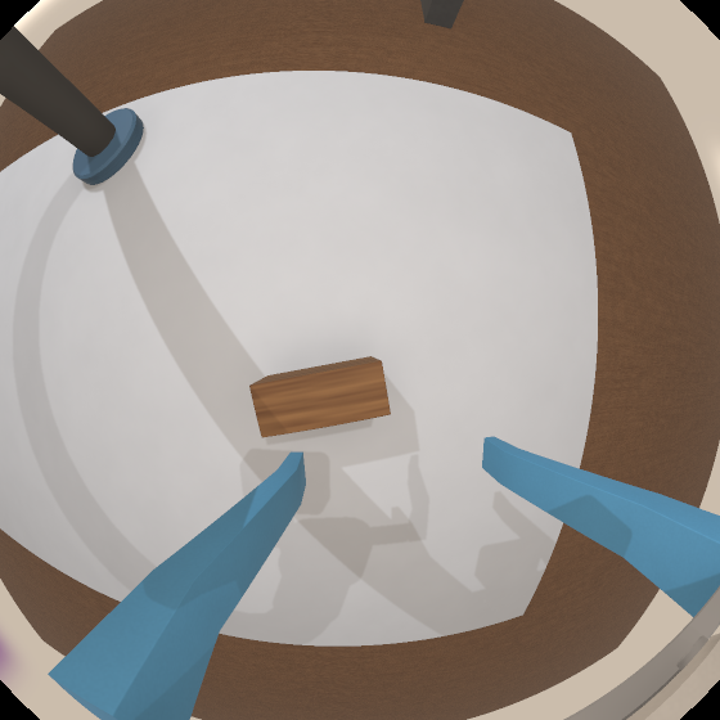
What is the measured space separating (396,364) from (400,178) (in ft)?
0.497

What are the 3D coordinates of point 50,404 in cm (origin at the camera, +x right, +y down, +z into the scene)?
(-32.8, 4.7, 19.4)

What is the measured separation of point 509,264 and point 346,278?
0.139 meters

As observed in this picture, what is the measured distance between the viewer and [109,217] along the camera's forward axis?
0.622 feet

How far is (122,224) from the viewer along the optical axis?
0.192 m

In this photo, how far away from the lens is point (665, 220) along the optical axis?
127.2cm

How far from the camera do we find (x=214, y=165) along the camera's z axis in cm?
19.7

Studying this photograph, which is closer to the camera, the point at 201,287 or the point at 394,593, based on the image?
the point at 201,287

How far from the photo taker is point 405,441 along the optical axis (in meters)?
0.225

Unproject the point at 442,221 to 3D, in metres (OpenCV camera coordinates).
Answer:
(0.066, -0.111, 0.217)

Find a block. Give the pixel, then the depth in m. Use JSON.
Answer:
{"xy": [320, 396], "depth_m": 0.167}

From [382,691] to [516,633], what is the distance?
1166 mm

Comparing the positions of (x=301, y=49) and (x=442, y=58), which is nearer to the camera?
(x=301, y=49)

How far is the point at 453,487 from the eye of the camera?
0.232 m

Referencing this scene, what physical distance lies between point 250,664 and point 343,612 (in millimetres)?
2250

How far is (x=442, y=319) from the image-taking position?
0.222 m

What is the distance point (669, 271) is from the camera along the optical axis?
1293 mm

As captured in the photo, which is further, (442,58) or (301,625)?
(442,58)
